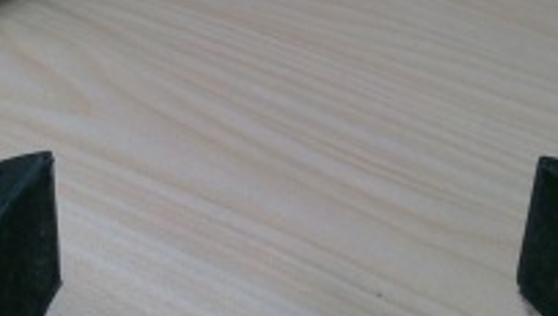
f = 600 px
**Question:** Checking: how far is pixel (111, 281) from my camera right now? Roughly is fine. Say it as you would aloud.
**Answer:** one hundred forty-one millimetres

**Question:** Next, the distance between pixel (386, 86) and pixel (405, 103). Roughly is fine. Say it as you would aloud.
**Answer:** eleven millimetres

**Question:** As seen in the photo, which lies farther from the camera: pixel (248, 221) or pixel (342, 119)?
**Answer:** pixel (342, 119)

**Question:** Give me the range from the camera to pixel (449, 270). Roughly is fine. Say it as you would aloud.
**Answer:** one hundred sixty-eight millimetres

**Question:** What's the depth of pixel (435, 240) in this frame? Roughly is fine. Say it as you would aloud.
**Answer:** one hundred seventy-five millimetres

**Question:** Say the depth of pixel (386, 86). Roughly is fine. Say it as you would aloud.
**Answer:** two hundred thirty millimetres

